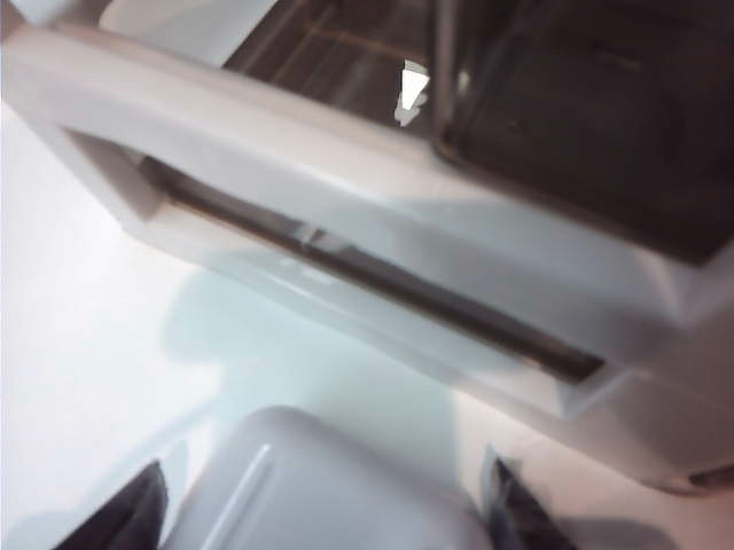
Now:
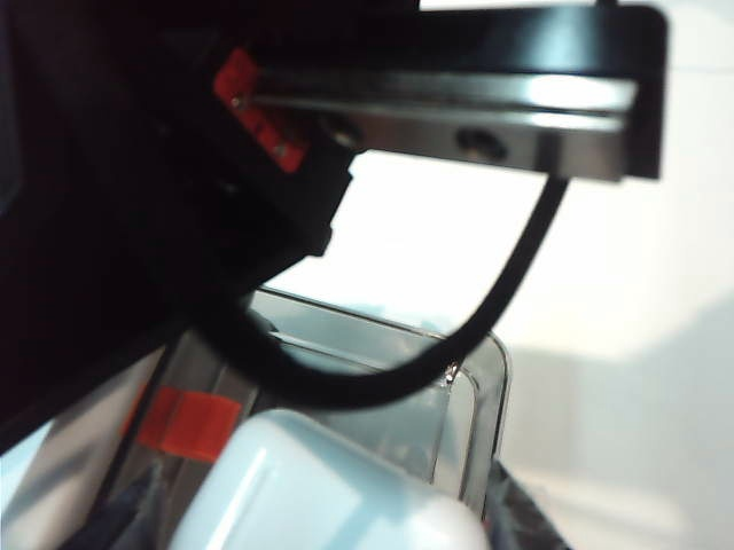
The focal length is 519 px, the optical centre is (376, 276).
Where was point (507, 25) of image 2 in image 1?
moved
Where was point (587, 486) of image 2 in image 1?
out of view
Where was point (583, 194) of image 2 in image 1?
out of view
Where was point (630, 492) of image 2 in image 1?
out of view
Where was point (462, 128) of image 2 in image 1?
moved
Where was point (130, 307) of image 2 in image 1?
moved
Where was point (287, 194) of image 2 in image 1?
moved
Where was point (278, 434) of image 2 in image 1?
moved
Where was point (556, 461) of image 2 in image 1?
out of view
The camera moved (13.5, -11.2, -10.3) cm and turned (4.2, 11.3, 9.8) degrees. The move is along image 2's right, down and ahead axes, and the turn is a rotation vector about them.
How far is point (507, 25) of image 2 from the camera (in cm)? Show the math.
Match in image 1: it moved, so can't triangulate
Depth by eye ≈ 7.0 cm
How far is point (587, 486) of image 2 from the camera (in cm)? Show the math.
Match in image 1: out of view, so can't triangulate
Depth by eye ≈ 24.9 cm
